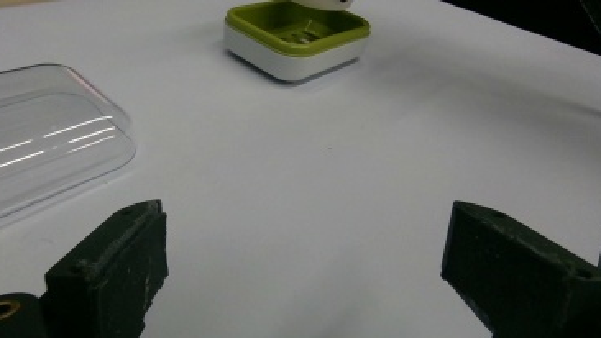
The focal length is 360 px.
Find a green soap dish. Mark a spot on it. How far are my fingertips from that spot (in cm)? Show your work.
Where the fingertips would meet: at (304, 220), depth ≈ 11.4 cm
Green soap dish: at (304, 31), depth ≈ 37.1 cm
Forward = object depth - fingertip depth = 37.1 - 11.4 = 25.7 cm
Right of the fingertips ≈ 2.2 cm
Down from the fingertips ≈ -18.0 cm
Distance = √(forward² + right² + down²) = √(25.7² + 2.2² + (-18.0)²) = 31.5 cm
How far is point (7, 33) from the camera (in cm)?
29.9
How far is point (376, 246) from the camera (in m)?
0.20
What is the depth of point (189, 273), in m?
0.17
